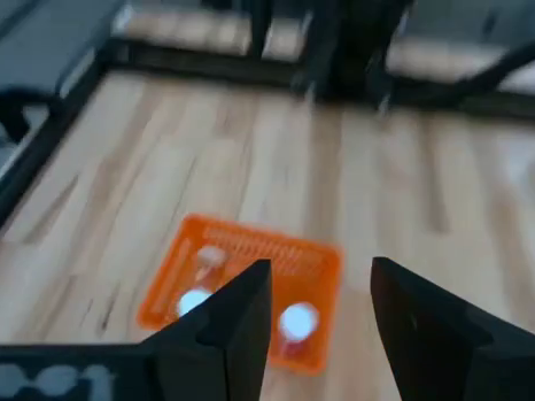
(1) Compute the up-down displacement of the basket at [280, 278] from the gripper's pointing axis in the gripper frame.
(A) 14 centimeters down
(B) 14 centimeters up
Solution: A
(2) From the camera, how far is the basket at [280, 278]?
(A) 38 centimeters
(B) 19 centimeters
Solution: A
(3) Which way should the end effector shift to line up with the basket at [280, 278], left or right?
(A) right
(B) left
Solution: B
